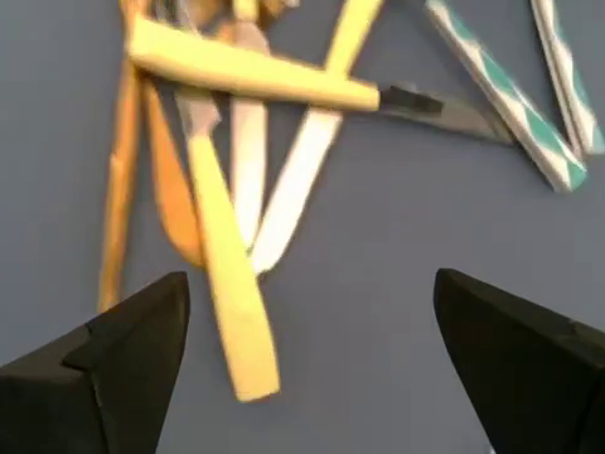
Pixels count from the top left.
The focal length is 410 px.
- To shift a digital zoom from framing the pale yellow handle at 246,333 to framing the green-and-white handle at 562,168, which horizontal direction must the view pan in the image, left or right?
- right
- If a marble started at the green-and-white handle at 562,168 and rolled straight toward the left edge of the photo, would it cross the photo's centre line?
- yes
